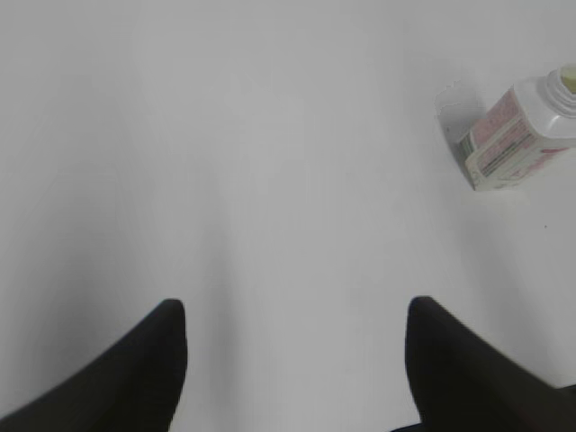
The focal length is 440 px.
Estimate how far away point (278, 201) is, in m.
0.350
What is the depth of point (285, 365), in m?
0.295
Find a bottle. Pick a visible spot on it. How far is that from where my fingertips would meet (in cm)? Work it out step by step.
Where the fingertips would meet: at (298, 332), depth ≈ 12.0 cm
Bottle: at (528, 130), depth ≈ 31.3 cm
Ahead = object depth − fingertip depth = 31.3 − 12.0 = 19.3 cm
Right of the fingertips ≈ 16.6 cm
Down from the fingertips ≈ -8.5 cm
Total distance = √(ahead² + right² + down²) = √(19.3² + 16.6² + (-8.5)²) = 26.8 cm
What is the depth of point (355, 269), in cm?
33.4
